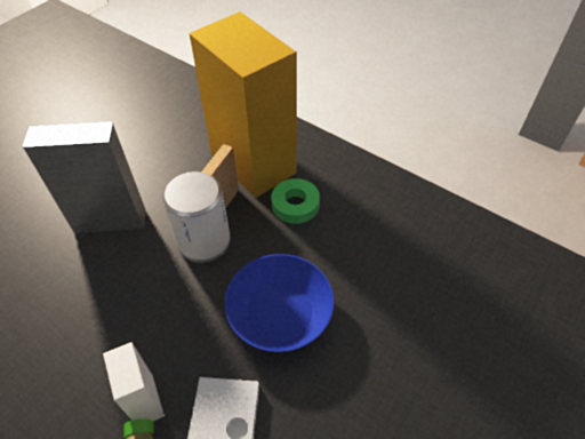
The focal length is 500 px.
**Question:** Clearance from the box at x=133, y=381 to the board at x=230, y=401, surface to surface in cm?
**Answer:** Approximately 3.5 cm.

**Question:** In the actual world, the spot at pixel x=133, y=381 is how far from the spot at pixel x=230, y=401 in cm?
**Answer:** Approximately 11.8 cm.

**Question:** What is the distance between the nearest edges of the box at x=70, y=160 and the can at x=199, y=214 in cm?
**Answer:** Approximately 5.6 cm.

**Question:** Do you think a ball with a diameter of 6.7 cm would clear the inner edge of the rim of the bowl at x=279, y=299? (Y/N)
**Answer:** Y.

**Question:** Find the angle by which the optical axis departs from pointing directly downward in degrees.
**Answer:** Approximately 38 degrees.

